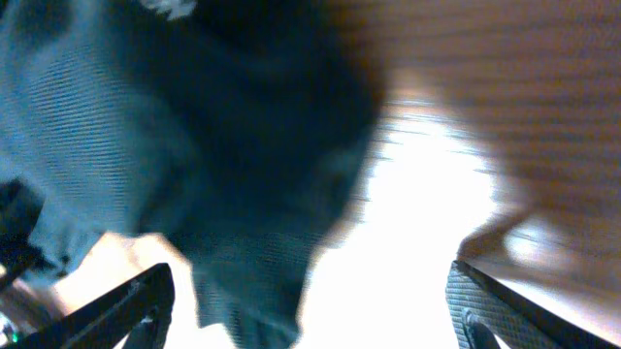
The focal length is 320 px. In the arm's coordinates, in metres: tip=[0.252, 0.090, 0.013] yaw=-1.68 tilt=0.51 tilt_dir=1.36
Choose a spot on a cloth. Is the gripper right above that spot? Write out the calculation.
Cloth: pixel (262, 271)
Where the gripper would land: (306, 288)
Error right in the image ≈ -0.006 m
Error up in the image ≈ 0.013 m
Image right, in the arm's axes = (cos(yaw), sin(yaw)) = (cos(-1.68), sin(-1.68)) = (-0.109, -0.994)
Image up, in the arm's axes = (-sin(yaw), cos(yaw)) = (0.994, -0.109)
Move = error right · image right + error up · image up = -0.006 · (-0.109, -0.994) + 0.013 · (0.994, -0.109) = (0.014, 0.005) m
Goal = tip + move = (0.252, 0.090) + (0.014, 0.005) = (0.266, 0.095) m
Distance to move = √(0.014² + 0.005²) = 0.015 m
Lined up (within 0.02 m)? 0.015 < 0.02, so yes
